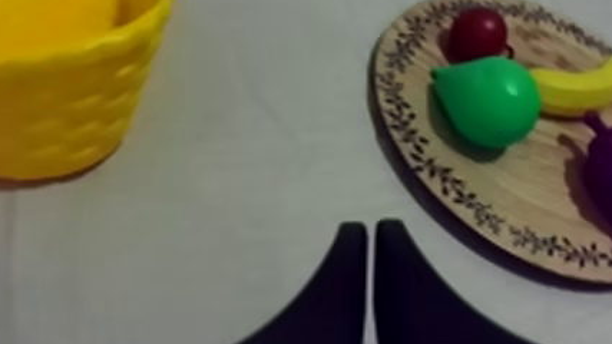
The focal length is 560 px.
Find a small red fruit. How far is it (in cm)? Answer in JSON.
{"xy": [477, 33], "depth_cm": 45.6}
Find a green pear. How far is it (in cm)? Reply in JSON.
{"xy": [490, 101], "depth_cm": 37.7}
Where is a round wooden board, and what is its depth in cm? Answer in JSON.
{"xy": [551, 241], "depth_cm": 36.0}
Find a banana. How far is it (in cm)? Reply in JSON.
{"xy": [582, 83], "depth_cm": 44.7}
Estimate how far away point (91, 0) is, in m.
0.411
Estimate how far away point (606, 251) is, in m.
0.365
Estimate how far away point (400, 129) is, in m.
0.395
